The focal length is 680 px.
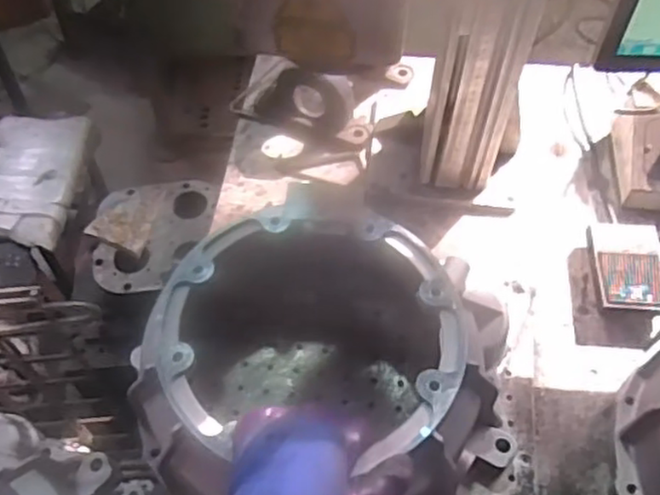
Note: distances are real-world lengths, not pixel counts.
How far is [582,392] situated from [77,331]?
0.90 meters

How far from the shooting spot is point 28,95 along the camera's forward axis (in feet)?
6.61

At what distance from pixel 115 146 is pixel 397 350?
161.1 cm

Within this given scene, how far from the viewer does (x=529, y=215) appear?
0.78 metres

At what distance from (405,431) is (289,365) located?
0.20m

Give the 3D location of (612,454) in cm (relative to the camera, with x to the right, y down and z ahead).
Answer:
(24.7, 18.2, 61.7)

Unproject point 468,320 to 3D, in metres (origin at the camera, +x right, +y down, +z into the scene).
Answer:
(0.114, 0.061, 0.574)

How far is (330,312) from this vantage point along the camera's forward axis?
0.70 meters

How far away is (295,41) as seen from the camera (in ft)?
1.30

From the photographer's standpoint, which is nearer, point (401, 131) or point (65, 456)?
point (65, 456)

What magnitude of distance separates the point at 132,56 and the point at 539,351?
4.598 ft

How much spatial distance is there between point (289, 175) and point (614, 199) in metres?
0.37

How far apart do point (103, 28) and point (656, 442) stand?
1945mm

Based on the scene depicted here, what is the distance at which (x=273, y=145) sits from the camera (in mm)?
837

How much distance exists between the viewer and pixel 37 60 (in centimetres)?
206.1

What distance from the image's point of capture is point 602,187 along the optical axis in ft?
2.65

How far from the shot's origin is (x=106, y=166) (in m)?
2.01

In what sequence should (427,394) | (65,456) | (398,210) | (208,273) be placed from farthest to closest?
1. (398,210)
2. (65,456)
3. (208,273)
4. (427,394)

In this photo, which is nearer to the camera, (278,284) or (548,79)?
(278,284)

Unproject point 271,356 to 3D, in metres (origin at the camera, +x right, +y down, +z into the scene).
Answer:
(-0.059, 0.108, 0.671)

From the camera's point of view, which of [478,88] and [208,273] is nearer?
[208,273]

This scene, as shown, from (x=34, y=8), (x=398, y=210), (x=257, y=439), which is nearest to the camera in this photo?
(x=257, y=439)

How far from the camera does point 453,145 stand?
27.56 inches
